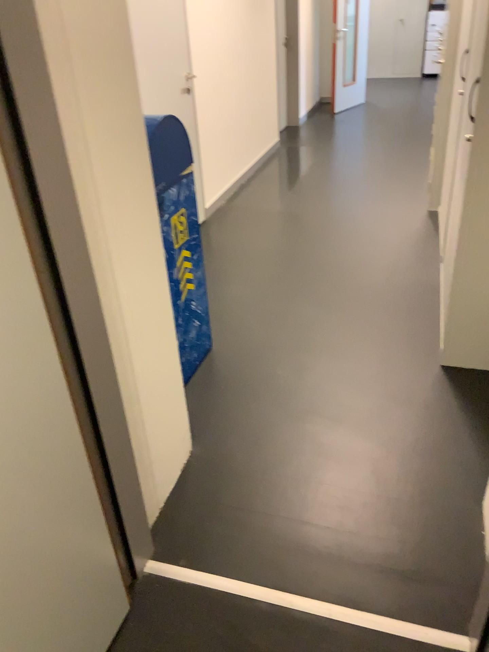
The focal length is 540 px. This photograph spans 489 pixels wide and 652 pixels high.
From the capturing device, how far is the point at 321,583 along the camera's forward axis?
152 cm

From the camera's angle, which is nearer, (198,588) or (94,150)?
(94,150)

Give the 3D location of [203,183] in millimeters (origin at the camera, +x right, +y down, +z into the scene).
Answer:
(-303, -1037, 4137)

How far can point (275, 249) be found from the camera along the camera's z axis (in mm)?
3635

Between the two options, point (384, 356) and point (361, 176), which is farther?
point (361, 176)

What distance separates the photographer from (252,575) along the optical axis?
155 cm

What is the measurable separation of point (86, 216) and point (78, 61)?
1.04 ft

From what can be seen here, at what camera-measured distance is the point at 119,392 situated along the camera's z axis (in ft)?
4.50

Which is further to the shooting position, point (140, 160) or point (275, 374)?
point (275, 374)

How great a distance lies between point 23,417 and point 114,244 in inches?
20.4

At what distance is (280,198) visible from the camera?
4547 mm

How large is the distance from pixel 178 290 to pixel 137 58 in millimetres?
1800

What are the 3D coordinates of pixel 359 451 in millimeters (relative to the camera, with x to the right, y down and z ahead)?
(422, 481, 1972)

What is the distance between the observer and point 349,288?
10.1 ft

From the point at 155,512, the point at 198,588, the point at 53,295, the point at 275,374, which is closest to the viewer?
the point at 53,295

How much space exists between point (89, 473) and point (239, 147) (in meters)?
3.97

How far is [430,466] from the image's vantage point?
188 cm

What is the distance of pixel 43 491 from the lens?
1057 millimetres

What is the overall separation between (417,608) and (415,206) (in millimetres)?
3277

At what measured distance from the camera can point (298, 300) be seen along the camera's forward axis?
299 cm

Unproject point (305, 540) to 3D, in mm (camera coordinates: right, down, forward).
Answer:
(189, 672, 1646)

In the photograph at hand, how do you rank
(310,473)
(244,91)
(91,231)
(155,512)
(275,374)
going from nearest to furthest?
(91,231)
(155,512)
(310,473)
(275,374)
(244,91)

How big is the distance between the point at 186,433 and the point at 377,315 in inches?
52.0
